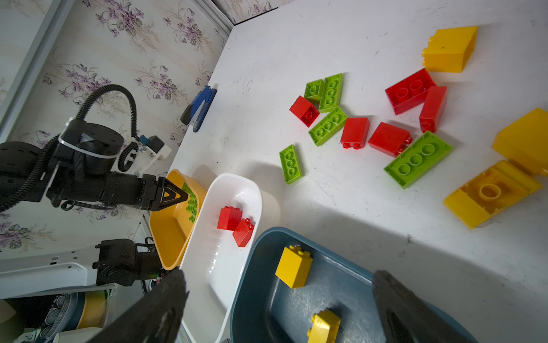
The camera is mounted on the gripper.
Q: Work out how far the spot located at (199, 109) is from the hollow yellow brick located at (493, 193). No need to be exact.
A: My estimate is 70 centimeters.
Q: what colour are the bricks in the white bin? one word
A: red
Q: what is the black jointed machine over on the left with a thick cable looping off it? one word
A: robot
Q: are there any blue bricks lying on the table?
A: no, none
